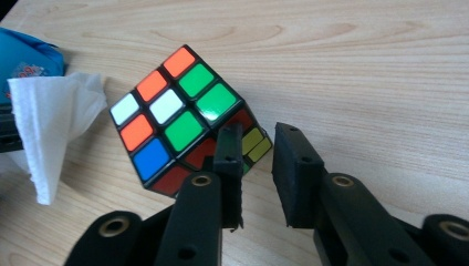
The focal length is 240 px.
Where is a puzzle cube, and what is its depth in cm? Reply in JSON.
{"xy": [169, 115], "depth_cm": 9.7}
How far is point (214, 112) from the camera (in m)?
0.09
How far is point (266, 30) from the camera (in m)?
0.19
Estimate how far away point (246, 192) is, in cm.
14.1
